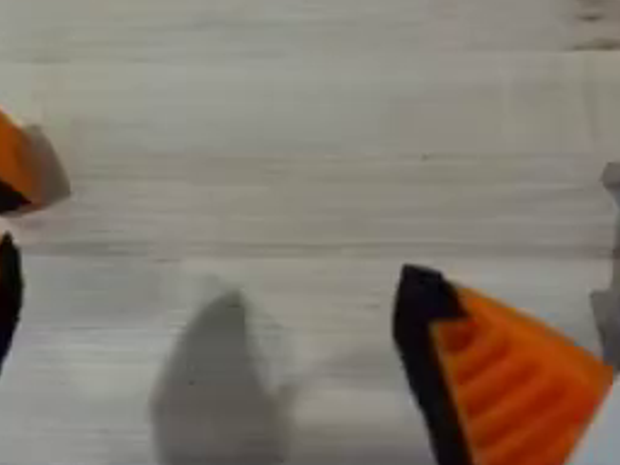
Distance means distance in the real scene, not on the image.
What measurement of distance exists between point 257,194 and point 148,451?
120mm

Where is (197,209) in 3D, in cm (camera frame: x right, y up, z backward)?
(-5.0, 1.0, -38.9)

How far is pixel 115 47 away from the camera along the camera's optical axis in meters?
0.402

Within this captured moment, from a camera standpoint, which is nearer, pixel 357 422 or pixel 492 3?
pixel 357 422

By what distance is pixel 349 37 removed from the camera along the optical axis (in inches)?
15.86

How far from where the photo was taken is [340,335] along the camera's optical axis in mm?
380

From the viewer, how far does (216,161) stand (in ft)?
1.290

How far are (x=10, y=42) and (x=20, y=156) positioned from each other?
6.4cm

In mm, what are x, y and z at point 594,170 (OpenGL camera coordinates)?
(119, 26, -393)

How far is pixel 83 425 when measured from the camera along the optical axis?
373 mm

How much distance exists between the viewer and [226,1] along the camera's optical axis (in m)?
0.406

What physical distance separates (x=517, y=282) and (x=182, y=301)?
141 millimetres

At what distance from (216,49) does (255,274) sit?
105 mm

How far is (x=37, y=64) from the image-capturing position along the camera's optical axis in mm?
401

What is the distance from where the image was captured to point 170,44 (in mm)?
402

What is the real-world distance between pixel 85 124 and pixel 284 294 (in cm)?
11.9

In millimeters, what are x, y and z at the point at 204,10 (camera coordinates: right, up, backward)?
(-49, 102, -405)

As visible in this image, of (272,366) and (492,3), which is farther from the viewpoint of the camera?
(492,3)

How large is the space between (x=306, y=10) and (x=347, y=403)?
0.176 meters

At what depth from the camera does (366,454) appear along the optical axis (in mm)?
372
